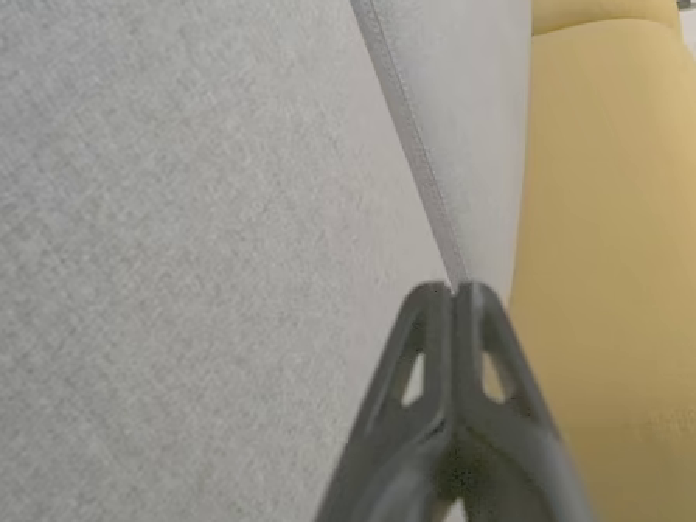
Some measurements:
Would the spot at pixel (648, 34) be farther from the viewpoint than the spot at pixel (126, 153)? Answer yes or no.
yes

For the spot at pixel (441, 109) and the spot at pixel (412, 269), how much farther from the camera is the first? Tell me briefly.
Estimated 10.0 inches.

In this image, is the spot at pixel (538, 160) over 70 inches away from the camera? Answer yes or no.
no

Between the spot at pixel (648, 34) and the spot at pixel (75, 440), what's the distance? Tell me briefly.
Roughly 60.7 inches in a straight line.

In this image, is the spot at pixel (218, 361) over 5.5 inches away from the camera? Answer yes or no.
yes

Please tell me the depth of the spot at pixel (75, 440) as seen from the camera. Tell me briefly.
Its depth is about 7.5 inches.

